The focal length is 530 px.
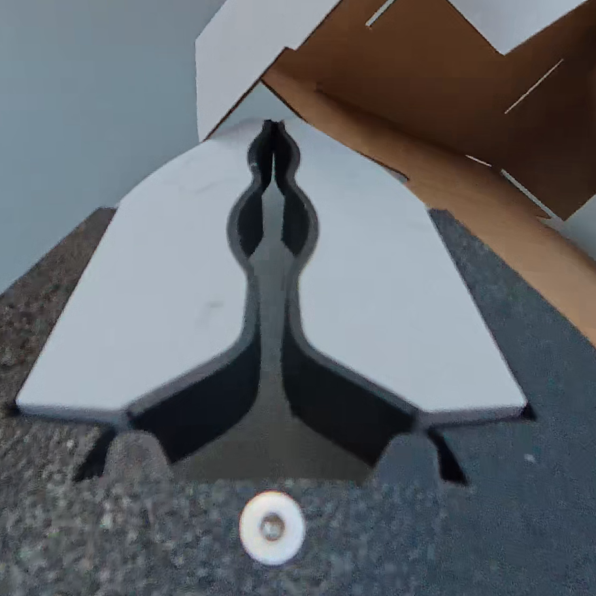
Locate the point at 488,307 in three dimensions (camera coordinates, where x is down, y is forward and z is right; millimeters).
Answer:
(0, 80, 27)

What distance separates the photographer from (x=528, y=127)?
0.29m

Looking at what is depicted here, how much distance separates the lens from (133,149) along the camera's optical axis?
186 millimetres

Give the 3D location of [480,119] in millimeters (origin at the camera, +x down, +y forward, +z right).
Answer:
(-93, 260, 94)

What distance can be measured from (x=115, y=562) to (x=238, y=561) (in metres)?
0.01

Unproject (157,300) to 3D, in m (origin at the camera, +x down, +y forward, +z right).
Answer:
(-0.001, 0.078, -0.021)

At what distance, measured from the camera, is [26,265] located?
15.1 centimetres

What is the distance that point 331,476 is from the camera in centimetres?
18.6

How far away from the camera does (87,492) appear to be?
57mm

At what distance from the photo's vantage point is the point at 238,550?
5.5 cm

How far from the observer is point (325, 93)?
187 mm

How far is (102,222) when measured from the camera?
89 millimetres

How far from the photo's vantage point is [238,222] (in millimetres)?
91
